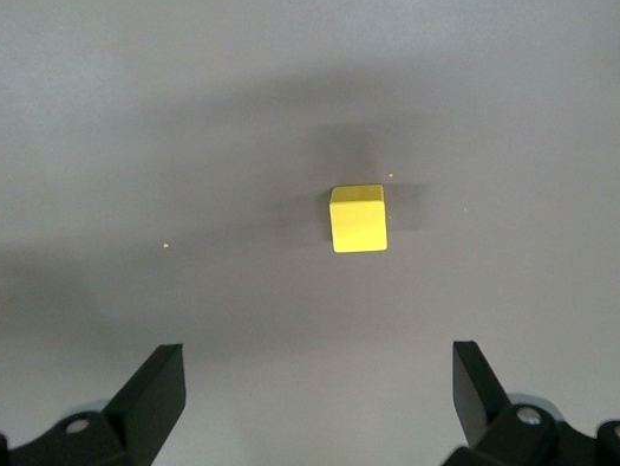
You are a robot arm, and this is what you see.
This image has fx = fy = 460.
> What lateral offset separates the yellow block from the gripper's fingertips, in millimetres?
22 to the right
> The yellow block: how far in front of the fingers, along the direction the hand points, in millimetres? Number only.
255
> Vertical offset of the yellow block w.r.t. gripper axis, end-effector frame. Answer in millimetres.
10 up
